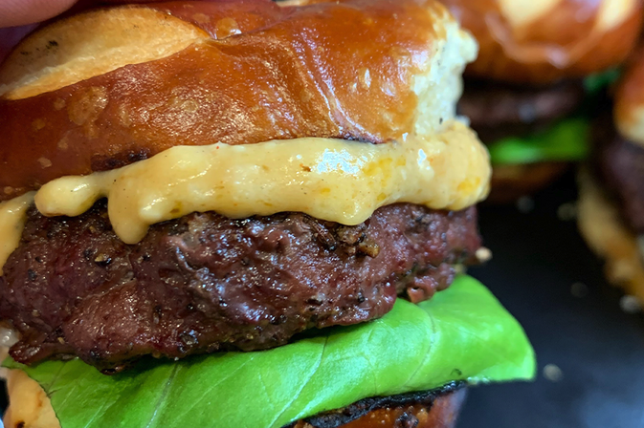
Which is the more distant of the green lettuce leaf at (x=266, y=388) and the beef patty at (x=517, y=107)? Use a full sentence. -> Of the green lettuce leaf at (x=266, y=388) and the beef patty at (x=517, y=107), the camera is farther from the beef patty.
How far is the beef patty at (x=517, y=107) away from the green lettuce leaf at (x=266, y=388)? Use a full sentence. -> The distance separating the beef patty at (x=517, y=107) and the green lettuce leaf at (x=266, y=388) is roughly 3.9 inches.
